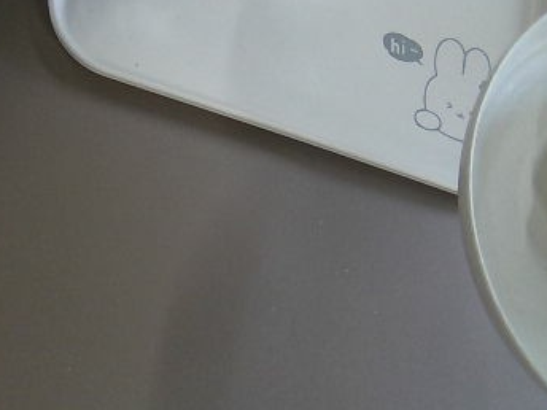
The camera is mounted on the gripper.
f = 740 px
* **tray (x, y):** [304, 10]
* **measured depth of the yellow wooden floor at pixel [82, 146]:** Not in view
